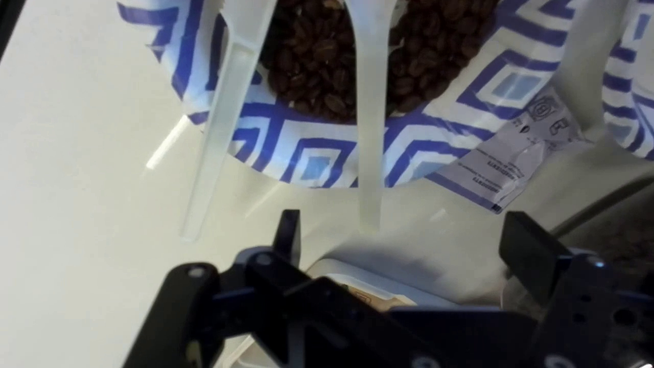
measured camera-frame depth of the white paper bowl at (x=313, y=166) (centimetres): 16.5
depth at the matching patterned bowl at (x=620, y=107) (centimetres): 15.8
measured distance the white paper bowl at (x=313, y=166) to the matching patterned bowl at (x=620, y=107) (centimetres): 13.2
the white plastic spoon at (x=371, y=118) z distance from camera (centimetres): 15.0
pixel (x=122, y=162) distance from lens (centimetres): 19.4
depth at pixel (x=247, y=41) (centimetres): 13.6
